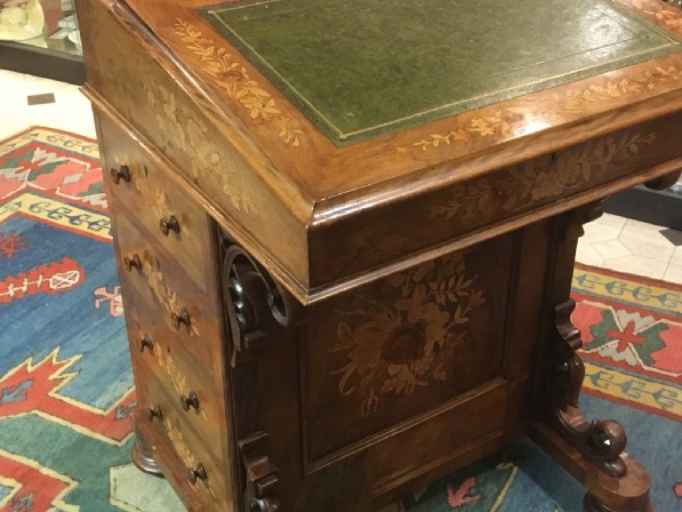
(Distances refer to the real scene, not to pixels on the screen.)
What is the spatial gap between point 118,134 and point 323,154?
27.9 inches

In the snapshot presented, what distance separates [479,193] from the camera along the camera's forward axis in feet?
4.32

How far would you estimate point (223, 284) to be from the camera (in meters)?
1.58

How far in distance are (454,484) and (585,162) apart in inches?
43.5

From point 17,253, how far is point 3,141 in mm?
876

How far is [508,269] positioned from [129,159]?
793 millimetres

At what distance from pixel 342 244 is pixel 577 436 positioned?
1.18m

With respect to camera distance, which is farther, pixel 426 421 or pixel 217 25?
pixel 426 421

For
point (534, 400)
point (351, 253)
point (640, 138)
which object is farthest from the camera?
point (534, 400)

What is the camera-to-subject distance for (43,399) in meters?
2.57

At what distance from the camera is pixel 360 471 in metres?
2.02

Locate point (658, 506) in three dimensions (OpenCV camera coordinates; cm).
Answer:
(75, 59, 221)

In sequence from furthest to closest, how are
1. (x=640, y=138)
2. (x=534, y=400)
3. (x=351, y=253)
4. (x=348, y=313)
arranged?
(x=534, y=400), (x=348, y=313), (x=640, y=138), (x=351, y=253)

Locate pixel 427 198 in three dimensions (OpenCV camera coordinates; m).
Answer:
(0.12, -0.08, 1.26)

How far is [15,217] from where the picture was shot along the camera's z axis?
132 inches

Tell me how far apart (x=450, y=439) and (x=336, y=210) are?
1.13m

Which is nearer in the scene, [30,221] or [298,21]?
[298,21]

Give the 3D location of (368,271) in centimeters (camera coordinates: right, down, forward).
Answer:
(4, 2, 126)

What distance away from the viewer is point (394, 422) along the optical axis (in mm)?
2020

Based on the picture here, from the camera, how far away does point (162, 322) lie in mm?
1941

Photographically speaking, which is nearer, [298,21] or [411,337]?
[298,21]

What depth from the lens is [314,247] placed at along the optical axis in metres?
1.18

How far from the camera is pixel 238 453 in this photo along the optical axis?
5.81 feet
